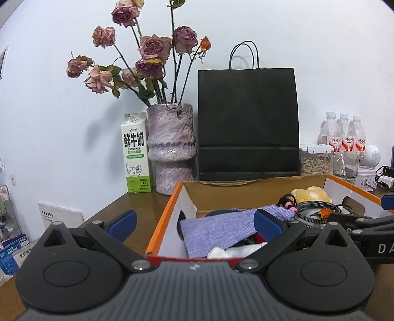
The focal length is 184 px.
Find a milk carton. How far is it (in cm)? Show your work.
Position in the image: (135, 153)
Opposite edges: (132, 113), (139, 192)
Size in pixels = sqrt((139 - 132)^2 + (192 - 113)^2) = 79 px
Physical size ≈ 23.7 cm
Distance = focal length * physical size / size in pixels = 184 * 23.7 / 79 = 55.2 cm
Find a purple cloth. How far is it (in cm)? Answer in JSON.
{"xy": [218, 229], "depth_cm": 22.4}
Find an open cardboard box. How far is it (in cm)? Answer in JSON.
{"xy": [172, 207], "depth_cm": 25.0}
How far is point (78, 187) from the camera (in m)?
0.712
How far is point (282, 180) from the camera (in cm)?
34.9
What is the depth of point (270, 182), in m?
0.352
